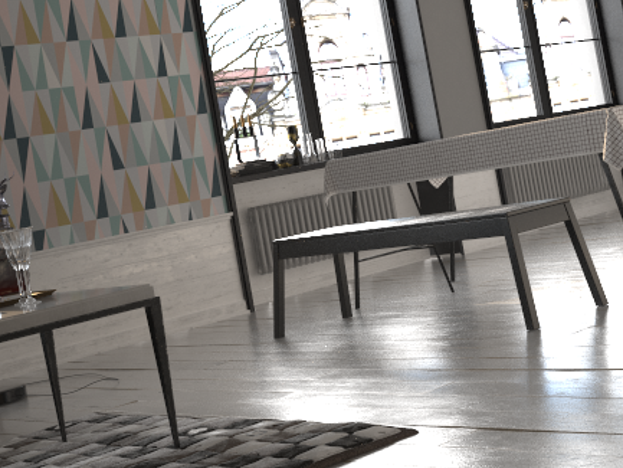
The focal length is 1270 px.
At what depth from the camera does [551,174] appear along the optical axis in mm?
9644

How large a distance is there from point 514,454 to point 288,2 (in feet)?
18.3

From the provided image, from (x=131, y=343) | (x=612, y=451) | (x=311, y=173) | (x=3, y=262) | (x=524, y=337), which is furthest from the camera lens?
(x=311, y=173)

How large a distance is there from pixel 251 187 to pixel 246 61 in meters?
38.5

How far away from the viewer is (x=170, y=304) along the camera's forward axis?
288 inches

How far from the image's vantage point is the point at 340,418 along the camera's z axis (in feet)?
12.9

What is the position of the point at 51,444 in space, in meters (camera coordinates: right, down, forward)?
(-0.85, 0.69, 4.41)

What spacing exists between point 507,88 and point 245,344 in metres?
49.5

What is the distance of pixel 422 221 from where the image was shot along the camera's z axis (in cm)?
538

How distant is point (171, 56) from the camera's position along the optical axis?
742 cm

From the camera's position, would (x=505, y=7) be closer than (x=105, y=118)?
No

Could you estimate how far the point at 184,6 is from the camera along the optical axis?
7.50 m

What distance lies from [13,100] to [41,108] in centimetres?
16

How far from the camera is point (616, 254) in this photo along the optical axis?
22.7 ft

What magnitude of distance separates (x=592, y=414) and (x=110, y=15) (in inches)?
183

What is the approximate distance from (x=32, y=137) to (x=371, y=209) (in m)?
2.51

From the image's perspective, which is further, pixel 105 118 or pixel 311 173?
pixel 311 173

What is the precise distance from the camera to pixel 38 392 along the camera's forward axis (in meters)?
5.88

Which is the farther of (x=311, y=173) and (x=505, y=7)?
(x=505, y=7)

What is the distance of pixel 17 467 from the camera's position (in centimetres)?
413

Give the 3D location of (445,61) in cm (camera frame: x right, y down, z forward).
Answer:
(93, -120, 878)

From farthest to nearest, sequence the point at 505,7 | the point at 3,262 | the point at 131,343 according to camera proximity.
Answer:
the point at 505,7
the point at 131,343
the point at 3,262

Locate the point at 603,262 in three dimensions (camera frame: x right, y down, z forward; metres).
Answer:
(1.53, 0.15, 6.62)
